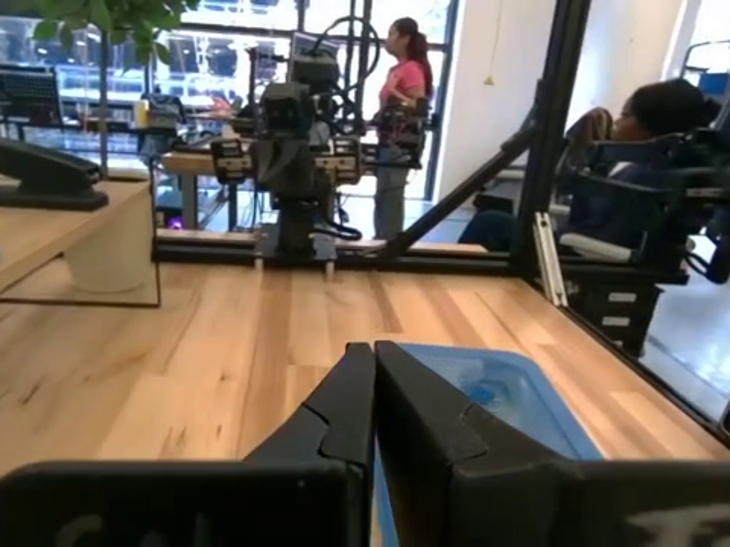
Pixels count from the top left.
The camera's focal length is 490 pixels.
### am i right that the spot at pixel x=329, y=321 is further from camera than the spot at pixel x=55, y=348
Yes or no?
yes

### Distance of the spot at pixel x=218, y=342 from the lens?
51.0cm

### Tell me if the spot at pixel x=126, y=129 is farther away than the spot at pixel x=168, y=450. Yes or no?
yes

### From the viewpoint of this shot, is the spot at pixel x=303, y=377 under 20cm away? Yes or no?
no

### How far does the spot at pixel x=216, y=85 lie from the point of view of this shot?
389.2cm

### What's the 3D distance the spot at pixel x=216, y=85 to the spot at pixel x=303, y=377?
395.5cm

